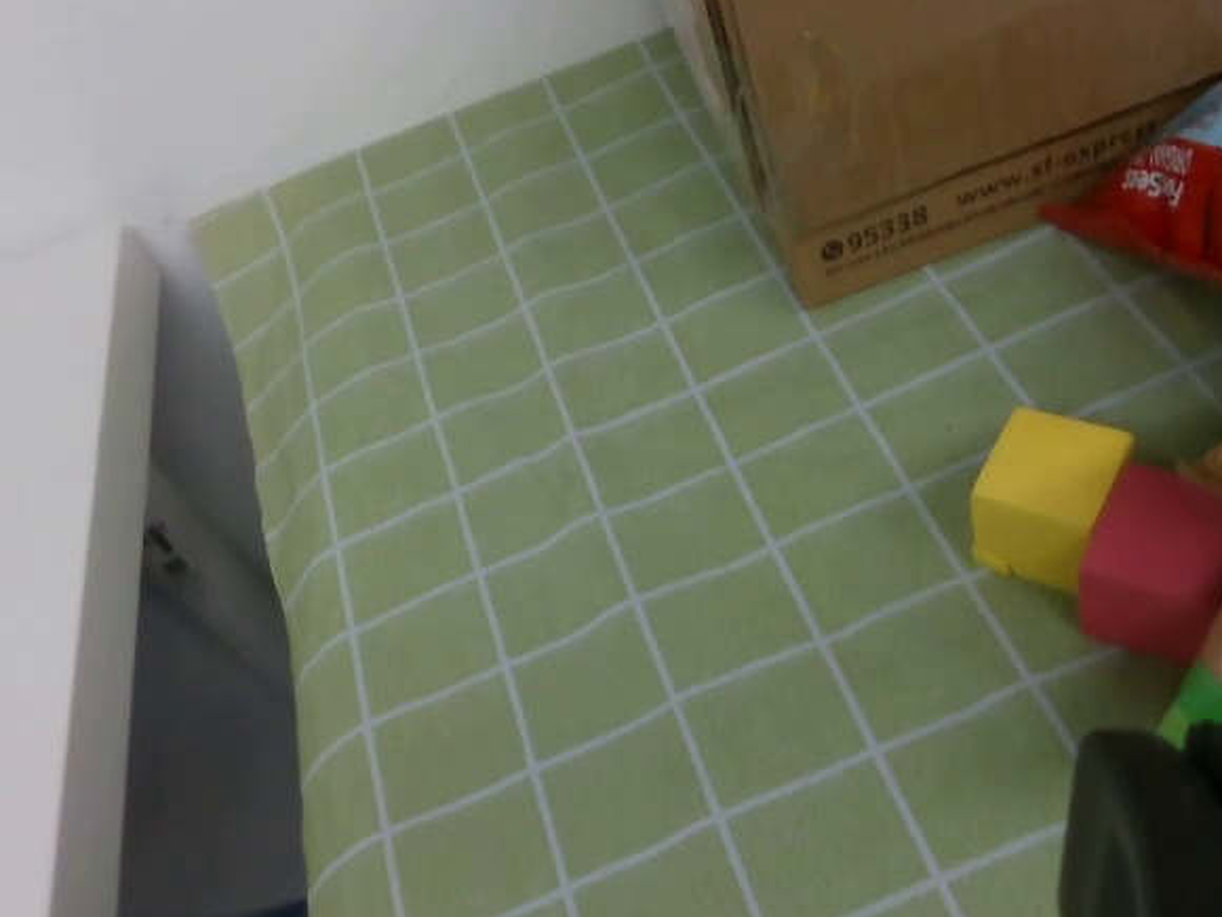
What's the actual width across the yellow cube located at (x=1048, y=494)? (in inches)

roughly 1.4 inches

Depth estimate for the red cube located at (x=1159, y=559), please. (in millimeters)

It's about 338 millimeters away.

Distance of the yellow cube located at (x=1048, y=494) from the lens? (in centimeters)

Estimated at 36.1 centimeters.

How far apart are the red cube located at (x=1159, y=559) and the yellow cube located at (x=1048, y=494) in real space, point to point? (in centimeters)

Approximately 3.6 centimeters.

